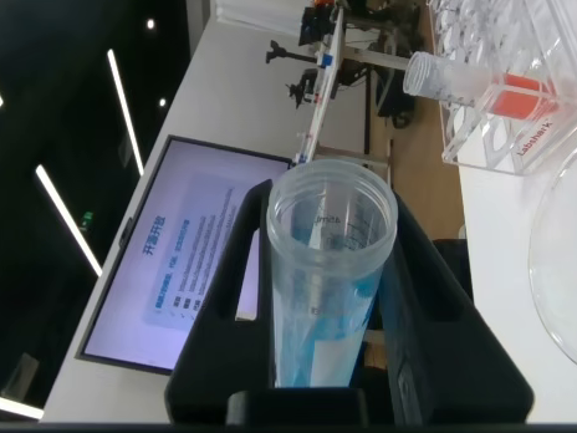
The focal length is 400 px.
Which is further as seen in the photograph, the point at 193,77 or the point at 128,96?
the point at 128,96

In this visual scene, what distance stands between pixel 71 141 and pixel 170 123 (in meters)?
1.60

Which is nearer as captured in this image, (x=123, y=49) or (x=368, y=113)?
(x=368, y=113)

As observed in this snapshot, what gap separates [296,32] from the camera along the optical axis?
4675 millimetres

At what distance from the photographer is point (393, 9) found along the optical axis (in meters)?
3.75

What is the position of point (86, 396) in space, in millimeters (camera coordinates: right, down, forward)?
(-1394, 1238, 2754)

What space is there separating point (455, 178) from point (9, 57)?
413.0 cm

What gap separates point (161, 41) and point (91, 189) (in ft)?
8.01

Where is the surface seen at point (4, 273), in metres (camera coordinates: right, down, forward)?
(-2.963, 0.589, 4.143)

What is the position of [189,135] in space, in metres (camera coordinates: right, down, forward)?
(-0.943, -0.778, 3.819)

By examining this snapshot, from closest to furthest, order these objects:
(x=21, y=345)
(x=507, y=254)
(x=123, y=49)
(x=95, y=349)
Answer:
(x=507, y=254) < (x=95, y=349) < (x=21, y=345) < (x=123, y=49)

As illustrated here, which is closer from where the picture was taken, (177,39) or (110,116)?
(110,116)

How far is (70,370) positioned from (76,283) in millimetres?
2563

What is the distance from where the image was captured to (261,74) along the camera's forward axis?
4325 mm

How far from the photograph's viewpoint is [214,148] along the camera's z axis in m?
3.48

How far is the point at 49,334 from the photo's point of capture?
485.0 cm

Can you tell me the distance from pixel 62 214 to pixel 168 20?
10.116ft

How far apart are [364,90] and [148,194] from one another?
2.80 m

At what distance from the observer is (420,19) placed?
124.72 inches

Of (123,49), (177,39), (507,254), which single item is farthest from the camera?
(177,39)

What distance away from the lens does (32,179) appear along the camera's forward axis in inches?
167.25

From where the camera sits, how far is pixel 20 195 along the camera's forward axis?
4.14 meters

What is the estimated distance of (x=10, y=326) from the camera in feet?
14.20
